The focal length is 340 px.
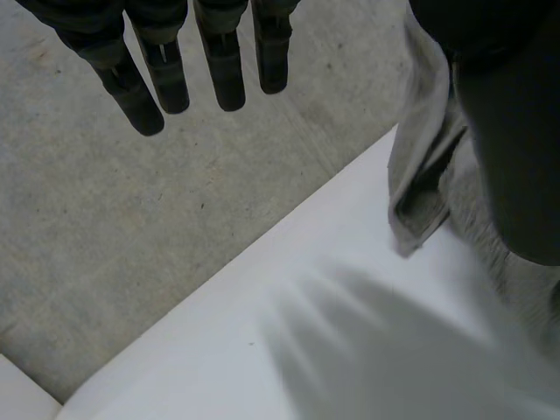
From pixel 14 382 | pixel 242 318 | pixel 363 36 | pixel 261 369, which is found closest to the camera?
pixel 261 369

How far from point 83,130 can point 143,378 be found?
1.157 feet

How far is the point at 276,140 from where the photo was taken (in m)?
0.565

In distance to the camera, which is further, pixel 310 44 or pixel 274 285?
pixel 310 44

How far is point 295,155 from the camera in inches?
22.66

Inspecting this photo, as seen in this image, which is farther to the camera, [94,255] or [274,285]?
[94,255]

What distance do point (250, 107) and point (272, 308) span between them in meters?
0.345

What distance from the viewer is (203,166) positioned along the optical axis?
0.542 metres

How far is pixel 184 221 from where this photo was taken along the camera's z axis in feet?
1.787

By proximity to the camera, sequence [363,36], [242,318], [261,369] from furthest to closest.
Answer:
[363,36]
[242,318]
[261,369]

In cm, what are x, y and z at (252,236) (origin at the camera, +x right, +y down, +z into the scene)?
(-4.7, 4.0, 57.2)

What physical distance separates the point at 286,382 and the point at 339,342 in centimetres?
4.5

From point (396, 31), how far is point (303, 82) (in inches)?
7.67

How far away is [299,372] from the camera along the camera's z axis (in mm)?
226

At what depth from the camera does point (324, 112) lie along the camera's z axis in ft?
1.899

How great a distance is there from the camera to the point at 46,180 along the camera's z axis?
493 millimetres

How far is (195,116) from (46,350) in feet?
1.389

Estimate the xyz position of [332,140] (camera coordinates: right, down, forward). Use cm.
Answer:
(8.9, -12.4, 58.8)

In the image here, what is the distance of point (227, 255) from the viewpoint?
0.566m

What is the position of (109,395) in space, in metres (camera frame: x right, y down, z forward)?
(-0.208, 0.223, 0.413)

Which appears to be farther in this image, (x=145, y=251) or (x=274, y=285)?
(x=145, y=251)

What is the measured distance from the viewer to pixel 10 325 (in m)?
0.503

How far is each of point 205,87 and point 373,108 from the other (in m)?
0.287
